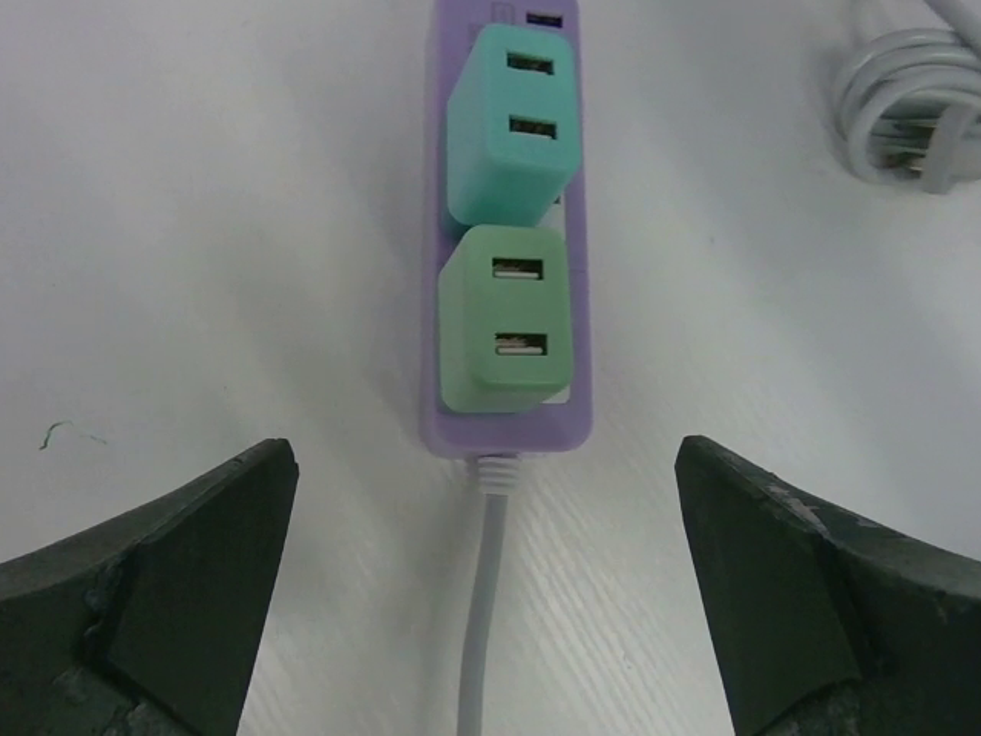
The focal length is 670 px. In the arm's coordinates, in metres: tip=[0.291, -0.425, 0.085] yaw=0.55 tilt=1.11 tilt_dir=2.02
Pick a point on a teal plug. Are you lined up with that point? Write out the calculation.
Teal plug: at (514, 157)
Going straight down, the gripper lands at: (444, 473)
Error right in the picture ≈ 0.005 m
Error up in the picture ≈ 0.069 m
Picture right, in the arm's axes = (cos(yaw), sin(yaw)) = (cos(0.55), sin(0.55)) = (0.853, 0.523)
Picture up, in the arm's axes = (-sin(yaw), cos(yaw)) = (-0.523, 0.853)
Move = error right × picture right + error up × picture up = 0.005 × (0.853, 0.523) + 0.069 × (-0.523, 0.853) = (-0.032, 0.061) m
Target = tip + move = (0.291, -0.425) + (-0.032, 0.061) = (0.259, -0.364) m
Length of the move = √((-0.032)² + 0.061²) = 0.069 m
Lined up (within 0.02 m)? 0.069 ≥ 0.02, so no
